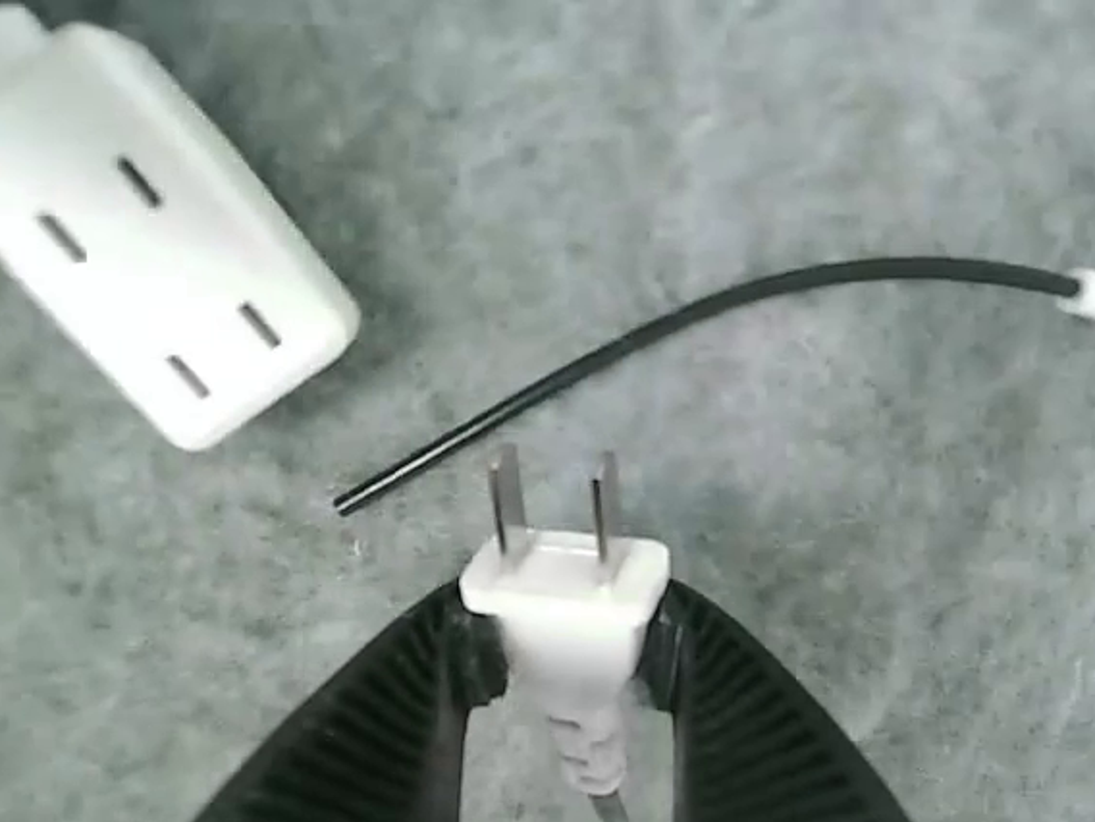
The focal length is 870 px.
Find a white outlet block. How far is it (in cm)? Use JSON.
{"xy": [159, 232], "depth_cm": 11.1}
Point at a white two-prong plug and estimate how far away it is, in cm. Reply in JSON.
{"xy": [567, 589], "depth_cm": 11.6}
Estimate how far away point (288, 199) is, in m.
0.132
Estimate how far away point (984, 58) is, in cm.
14.2
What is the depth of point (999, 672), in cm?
18.2
